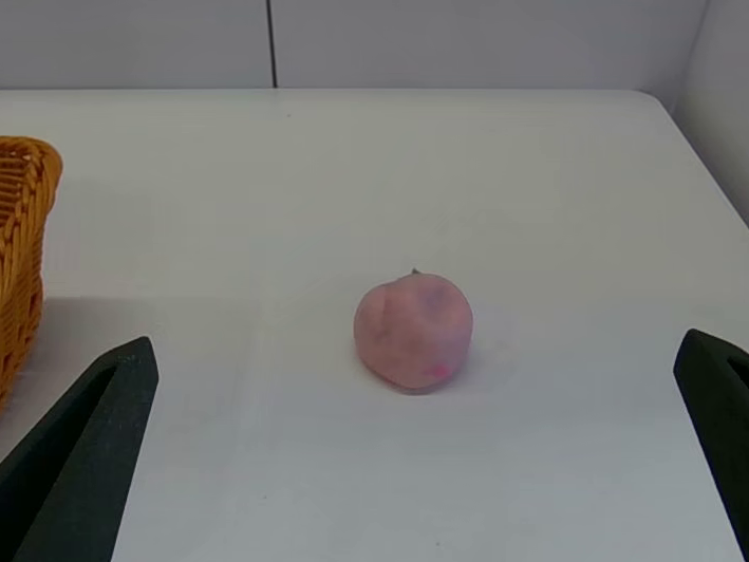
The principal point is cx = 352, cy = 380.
I need the 3D location of the peach in the camera's coordinate frame (x right, y down, z forward). What is it in inches? Answer: 1.2, -1.0, 14.4
